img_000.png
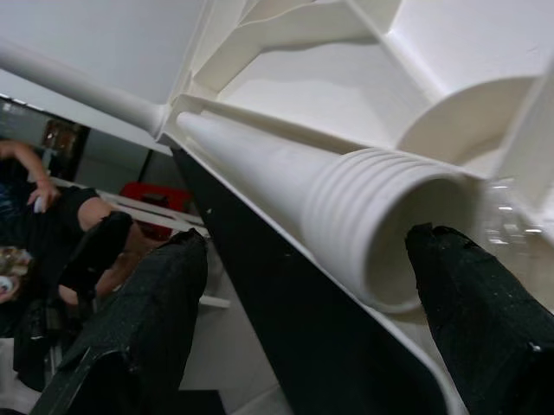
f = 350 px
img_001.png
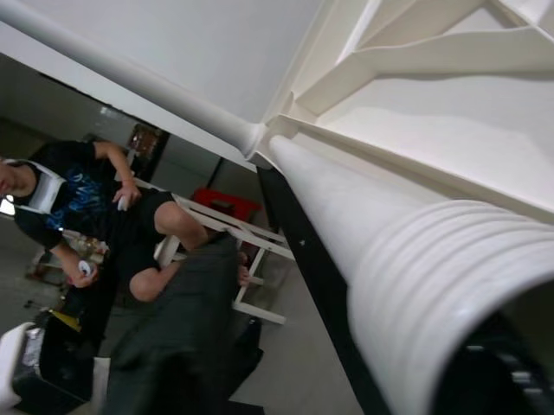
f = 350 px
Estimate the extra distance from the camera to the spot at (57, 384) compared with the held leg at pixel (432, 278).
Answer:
around 153 mm
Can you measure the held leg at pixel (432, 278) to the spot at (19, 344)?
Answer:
around 268 mm
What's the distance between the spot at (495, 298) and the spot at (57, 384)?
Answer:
around 263 mm
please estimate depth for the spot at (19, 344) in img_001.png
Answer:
around 230 mm
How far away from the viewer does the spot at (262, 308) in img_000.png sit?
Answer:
around 255 mm
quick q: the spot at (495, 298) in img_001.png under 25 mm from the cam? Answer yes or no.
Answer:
no
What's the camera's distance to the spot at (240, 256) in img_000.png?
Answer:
around 297 mm
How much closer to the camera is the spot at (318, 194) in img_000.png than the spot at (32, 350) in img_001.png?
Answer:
121 mm
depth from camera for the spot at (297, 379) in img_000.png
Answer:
around 207 mm
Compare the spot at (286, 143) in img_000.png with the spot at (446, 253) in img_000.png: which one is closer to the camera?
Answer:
the spot at (446, 253) in img_000.png
